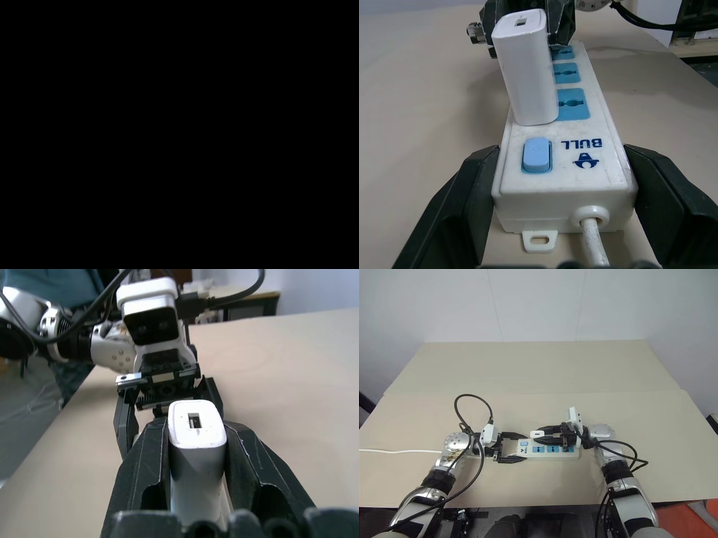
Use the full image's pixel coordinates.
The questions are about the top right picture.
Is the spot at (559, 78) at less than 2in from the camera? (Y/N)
N

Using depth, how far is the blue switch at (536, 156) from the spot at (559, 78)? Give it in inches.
2.9

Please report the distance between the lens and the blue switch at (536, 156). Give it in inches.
3.5

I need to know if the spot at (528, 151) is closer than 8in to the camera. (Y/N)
Y

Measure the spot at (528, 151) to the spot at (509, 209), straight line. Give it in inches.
1.0

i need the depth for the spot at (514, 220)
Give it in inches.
3.7

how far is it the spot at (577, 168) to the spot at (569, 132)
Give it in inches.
0.9

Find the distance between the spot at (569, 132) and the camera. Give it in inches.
4.1

